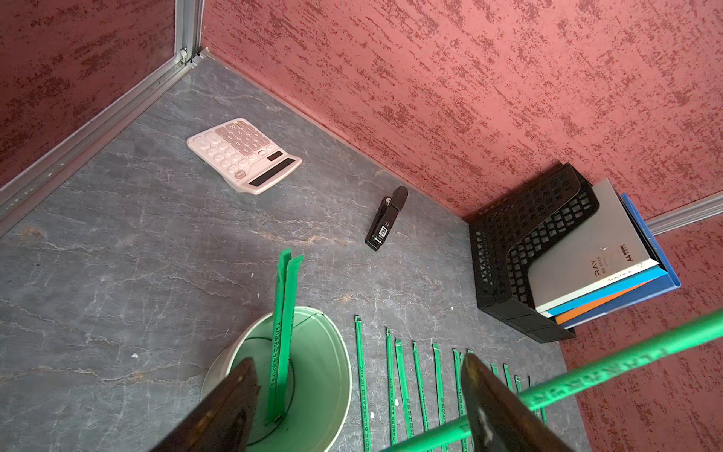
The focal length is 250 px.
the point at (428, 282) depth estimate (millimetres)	563
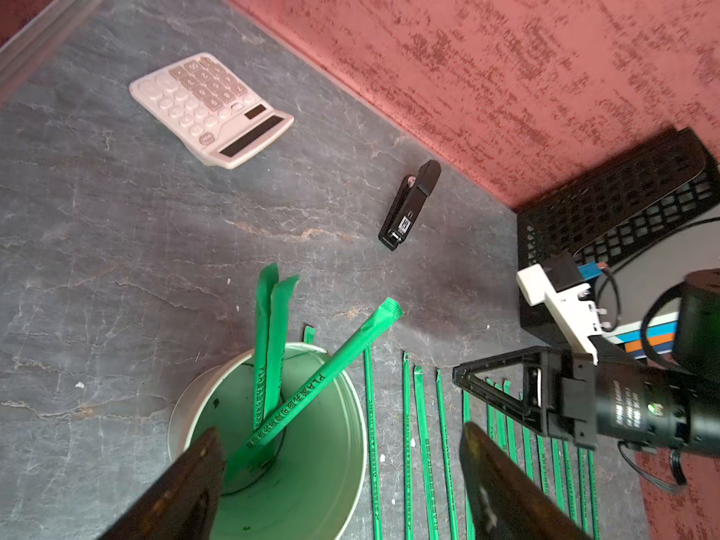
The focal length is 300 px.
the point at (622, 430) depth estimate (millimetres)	243
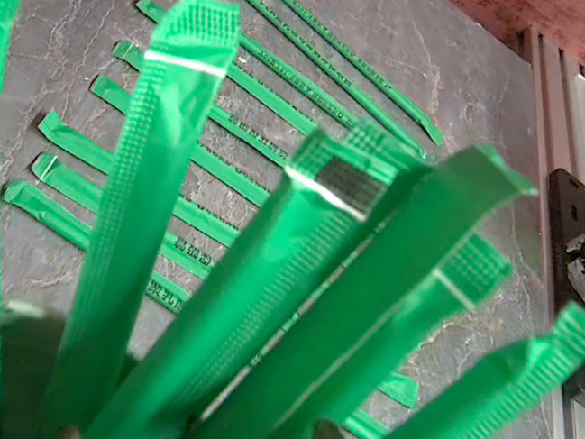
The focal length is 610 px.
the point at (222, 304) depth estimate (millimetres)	95
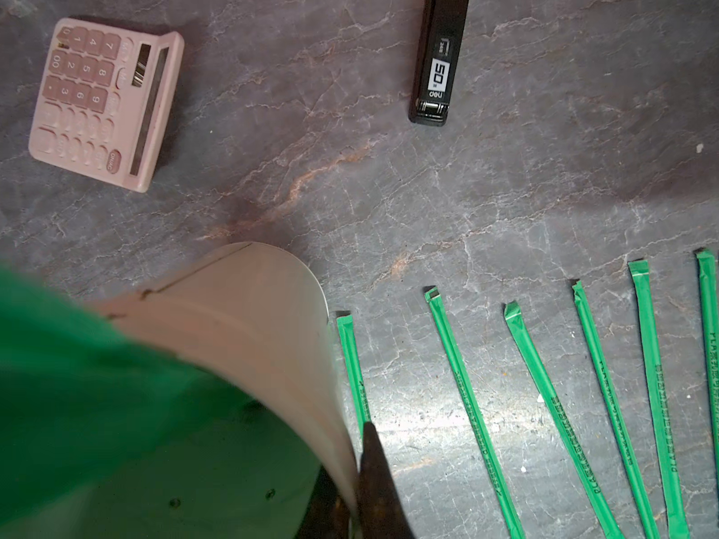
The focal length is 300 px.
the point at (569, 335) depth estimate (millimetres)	272
